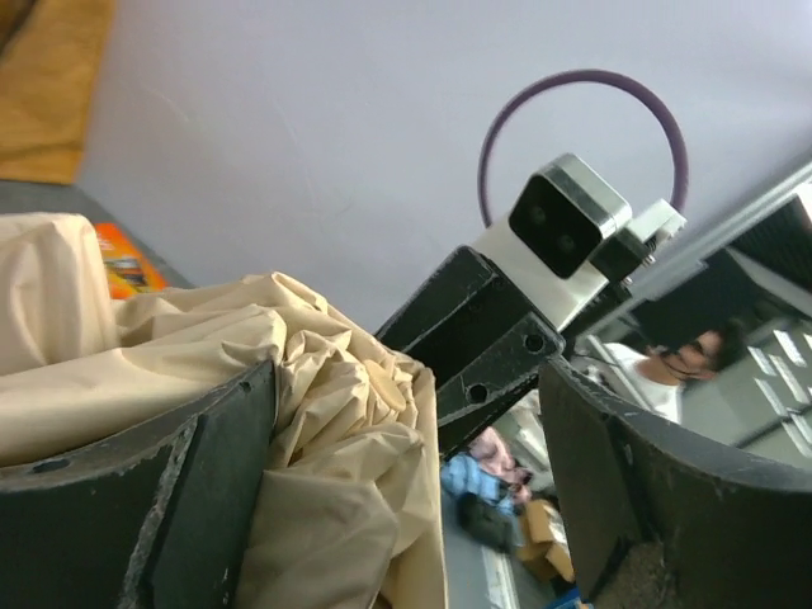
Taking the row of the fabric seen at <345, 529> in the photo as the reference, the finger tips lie above it.
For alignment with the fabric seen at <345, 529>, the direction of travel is left.
